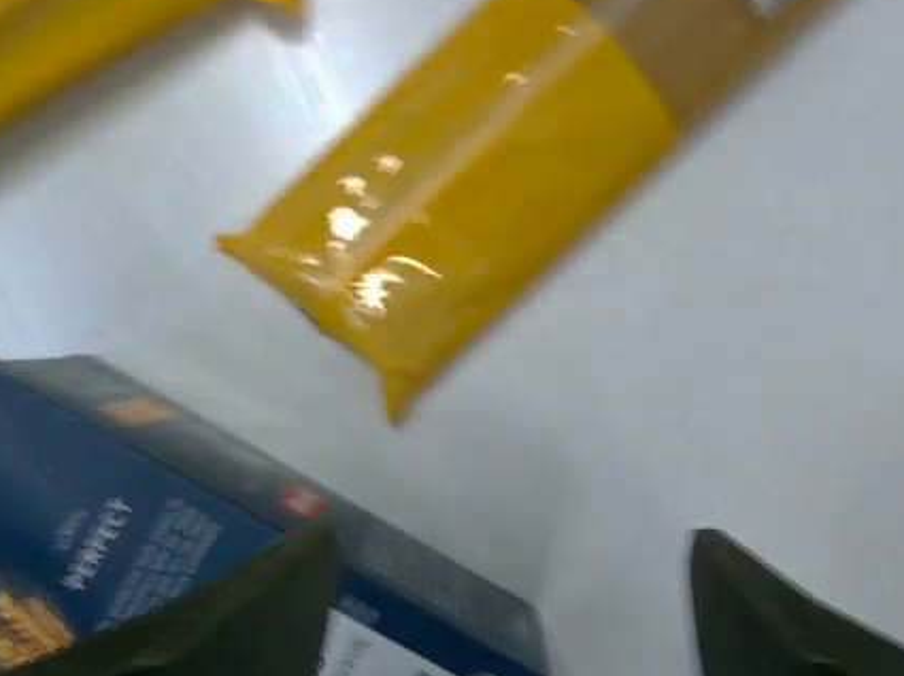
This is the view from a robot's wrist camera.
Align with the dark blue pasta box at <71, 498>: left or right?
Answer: Left.
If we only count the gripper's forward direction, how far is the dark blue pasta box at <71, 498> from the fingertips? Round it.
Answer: 6 centimeters.
